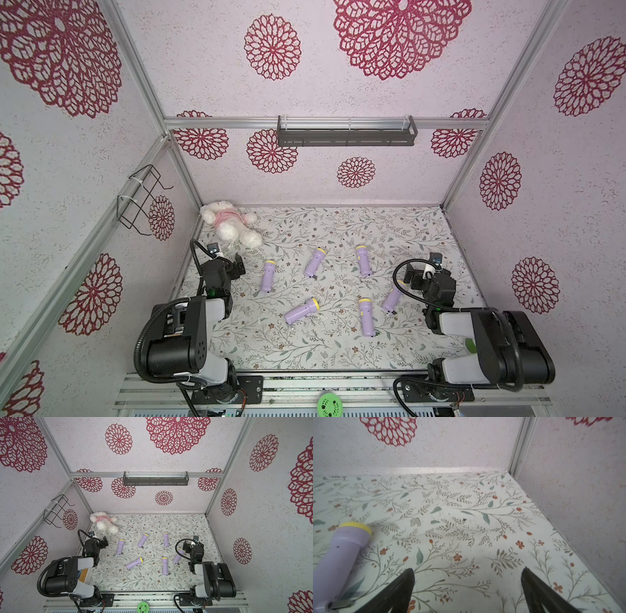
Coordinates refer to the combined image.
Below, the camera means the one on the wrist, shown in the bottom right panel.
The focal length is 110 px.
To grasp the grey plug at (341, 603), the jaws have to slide left.
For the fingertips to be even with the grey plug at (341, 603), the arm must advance 0.017 m.
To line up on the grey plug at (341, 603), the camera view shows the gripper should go down.
